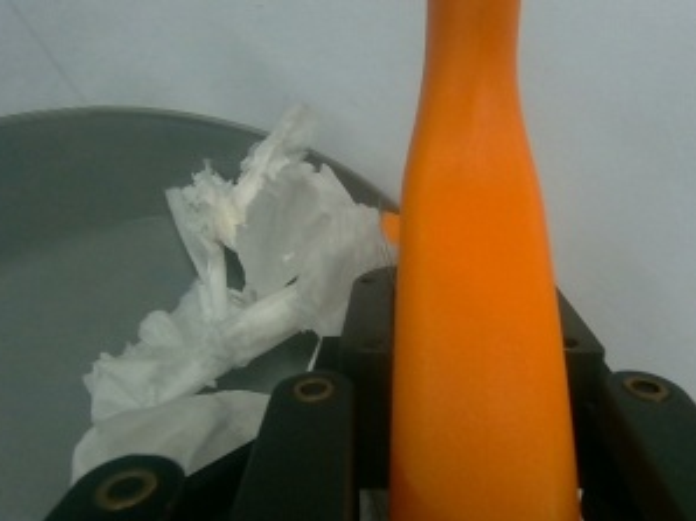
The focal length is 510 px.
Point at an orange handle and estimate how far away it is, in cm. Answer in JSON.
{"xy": [482, 438], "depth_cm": 6.7}
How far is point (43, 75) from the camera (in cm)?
20.1
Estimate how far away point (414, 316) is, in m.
0.075
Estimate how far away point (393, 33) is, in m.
0.201
